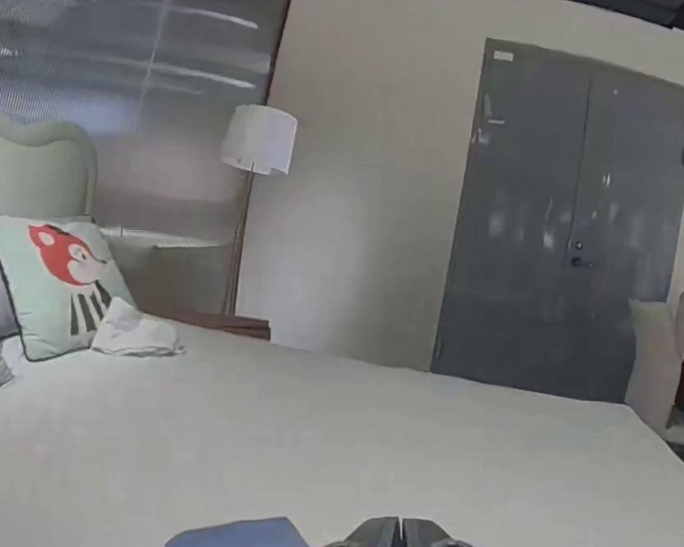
Q: Say the depth of pixel (x=631, y=196). Report lengths in feet.
A: 8.1
Q: Say the depth of pixel (x=239, y=69). Report lengths in feet.
A: 8.7
Q: Say the depth of pixel (x=545, y=491). Report lengths in feet.
A: 2.1
Q: Say the depth of pixel (x=283, y=538). Report lengths in feet.
A: 1.5
Q: Say the depth of pixel (x=580, y=165). Report lengths in feet.
A: 8.4
Q: Say the depth of pixel (x=230, y=280). Report lengths in feet.
A: 9.6
Q: Depth reading at pixel (x=637, y=359) (feet)?
A: 4.5
Q: Straight-line distance, pixel (x=230, y=280) to pixel (x=580, y=165) (feet)?
A: 7.5
